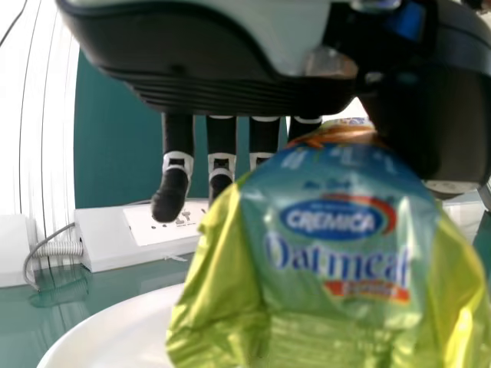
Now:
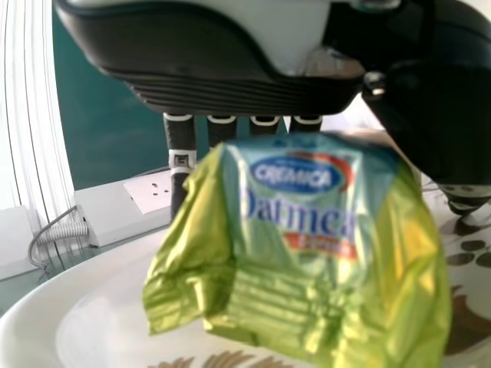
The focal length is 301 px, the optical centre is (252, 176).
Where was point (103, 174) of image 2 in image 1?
[105, 196]
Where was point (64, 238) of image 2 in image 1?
[59, 255]
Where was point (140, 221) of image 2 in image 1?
[136, 252]
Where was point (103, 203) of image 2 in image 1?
[101, 227]
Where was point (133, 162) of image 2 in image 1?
[136, 189]
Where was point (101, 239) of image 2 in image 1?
[95, 264]
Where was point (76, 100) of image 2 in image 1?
[91, 117]
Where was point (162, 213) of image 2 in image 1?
[159, 247]
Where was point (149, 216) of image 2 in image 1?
[146, 249]
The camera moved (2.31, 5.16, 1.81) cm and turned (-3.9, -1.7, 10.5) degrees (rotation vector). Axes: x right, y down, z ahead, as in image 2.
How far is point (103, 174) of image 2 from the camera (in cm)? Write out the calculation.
Same point in image 1: (105, 196)
Lens distortion: too large to triangulate
Depth ≈ 49.8 cm
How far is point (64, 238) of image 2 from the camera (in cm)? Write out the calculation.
Same point in image 1: (59, 255)
Lens distortion: too large to triangulate
Depth ≈ 40.7 cm
